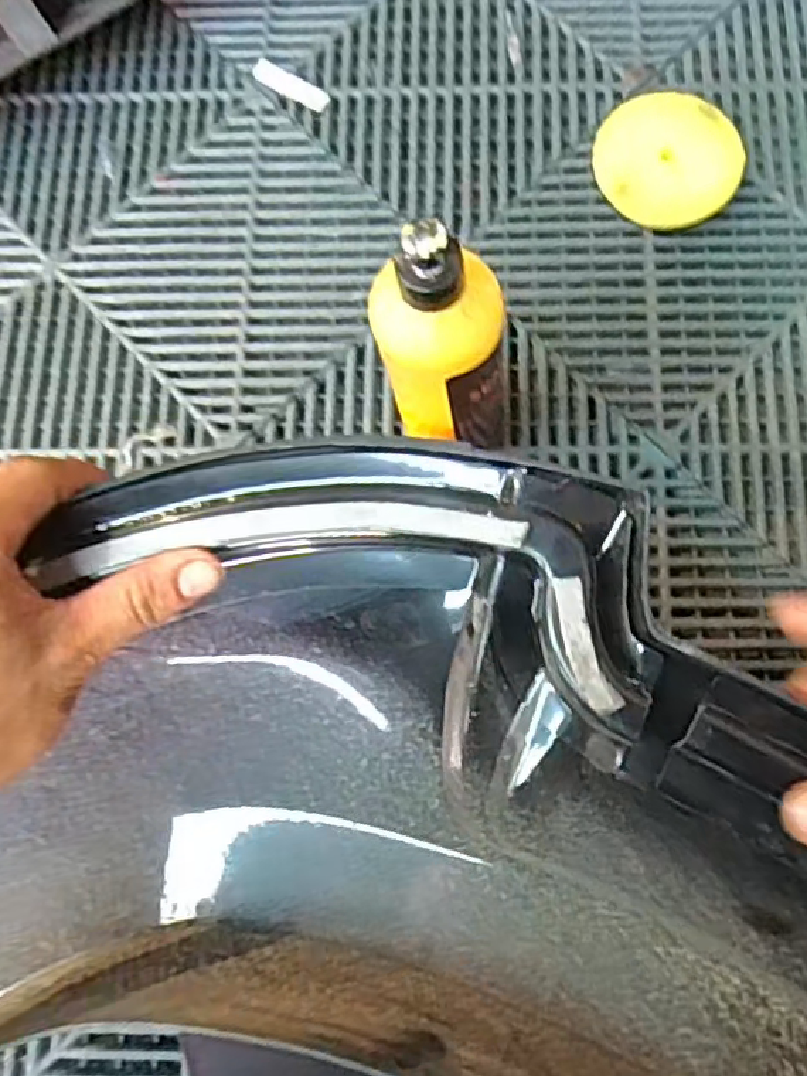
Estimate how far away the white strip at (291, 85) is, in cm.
59.9
